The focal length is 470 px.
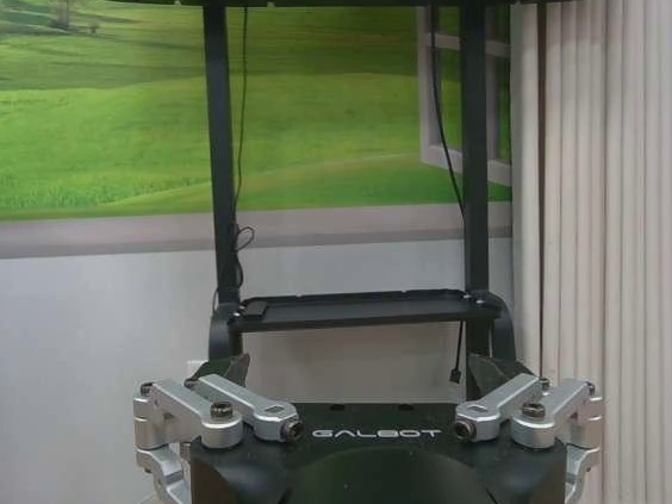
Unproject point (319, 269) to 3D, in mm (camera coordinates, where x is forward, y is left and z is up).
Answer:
(1083, 37, -42)

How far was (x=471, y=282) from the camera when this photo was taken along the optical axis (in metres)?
0.985

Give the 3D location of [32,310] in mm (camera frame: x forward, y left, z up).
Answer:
(1066, 697, -135)

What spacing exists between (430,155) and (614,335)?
54.9 centimetres

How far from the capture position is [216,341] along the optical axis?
828 mm

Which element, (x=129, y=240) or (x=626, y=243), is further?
(x=129, y=240)

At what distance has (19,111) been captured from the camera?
103.0cm

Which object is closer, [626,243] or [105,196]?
[626,243]

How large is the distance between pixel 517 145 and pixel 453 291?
0.341 meters

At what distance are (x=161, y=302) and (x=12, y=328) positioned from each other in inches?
13.73

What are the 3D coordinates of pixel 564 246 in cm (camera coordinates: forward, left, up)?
(95.2, -46.9, 1.2)

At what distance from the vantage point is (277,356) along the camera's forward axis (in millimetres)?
1094

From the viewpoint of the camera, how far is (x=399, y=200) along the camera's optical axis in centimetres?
107.5

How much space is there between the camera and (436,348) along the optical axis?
3.626 feet

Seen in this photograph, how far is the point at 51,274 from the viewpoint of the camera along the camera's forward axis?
1061 millimetres

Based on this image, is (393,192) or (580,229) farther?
(393,192)

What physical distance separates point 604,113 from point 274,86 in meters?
0.702

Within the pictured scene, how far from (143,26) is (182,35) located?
87 mm

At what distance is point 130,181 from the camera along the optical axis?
1.051 m

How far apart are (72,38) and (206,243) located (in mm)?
535

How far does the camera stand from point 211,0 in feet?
2.735
